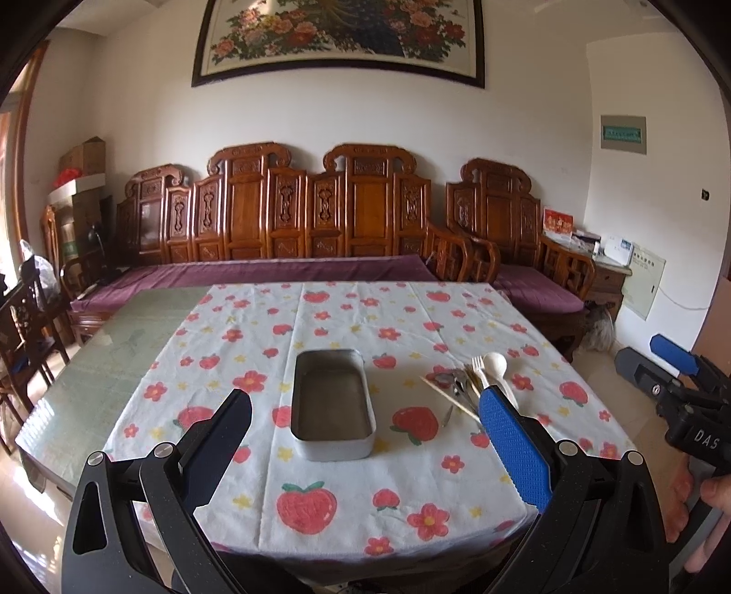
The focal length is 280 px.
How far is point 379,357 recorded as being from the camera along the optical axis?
0.598 metres

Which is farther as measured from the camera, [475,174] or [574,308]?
[475,174]

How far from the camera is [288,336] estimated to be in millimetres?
649

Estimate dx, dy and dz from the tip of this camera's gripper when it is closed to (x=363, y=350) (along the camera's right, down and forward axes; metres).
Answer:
(-0.002, 0.053, 0.484)

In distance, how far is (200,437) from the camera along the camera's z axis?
0.237 feet

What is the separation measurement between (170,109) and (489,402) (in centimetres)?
209.6

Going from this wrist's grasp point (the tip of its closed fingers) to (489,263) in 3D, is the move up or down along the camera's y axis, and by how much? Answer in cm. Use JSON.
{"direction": "up", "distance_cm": 24.3}

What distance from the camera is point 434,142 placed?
1.403 m

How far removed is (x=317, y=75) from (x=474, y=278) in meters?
1.422

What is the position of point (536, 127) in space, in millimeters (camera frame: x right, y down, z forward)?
(1163, -1245, 1333)

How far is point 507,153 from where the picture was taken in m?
1.429

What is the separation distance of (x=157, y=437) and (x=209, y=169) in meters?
1.528

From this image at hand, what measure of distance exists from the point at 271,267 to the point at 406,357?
1.003 m

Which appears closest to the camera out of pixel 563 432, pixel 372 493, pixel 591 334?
pixel 372 493

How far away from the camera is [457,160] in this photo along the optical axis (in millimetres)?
1454

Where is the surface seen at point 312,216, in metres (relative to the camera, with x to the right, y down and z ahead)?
(-0.289, -0.516, 1.463)

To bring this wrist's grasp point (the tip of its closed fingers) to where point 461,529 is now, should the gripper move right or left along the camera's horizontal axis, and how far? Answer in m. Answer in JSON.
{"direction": "right", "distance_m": 0.126}

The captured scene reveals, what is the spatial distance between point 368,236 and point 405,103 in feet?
2.791

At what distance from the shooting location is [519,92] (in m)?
1.220

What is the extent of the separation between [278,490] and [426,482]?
8.17 inches

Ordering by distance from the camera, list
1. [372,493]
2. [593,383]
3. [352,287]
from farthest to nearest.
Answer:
[593,383], [352,287], [372,493]

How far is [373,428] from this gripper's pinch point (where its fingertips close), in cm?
27.4

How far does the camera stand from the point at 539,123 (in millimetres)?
1320

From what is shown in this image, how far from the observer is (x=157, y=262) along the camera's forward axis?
1.418 meters

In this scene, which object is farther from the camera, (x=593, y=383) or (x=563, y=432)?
(x=593, y=383)

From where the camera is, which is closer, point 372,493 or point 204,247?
point 372,493

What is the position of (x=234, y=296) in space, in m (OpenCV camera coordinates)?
(-0.410, -0.045, 0.816)
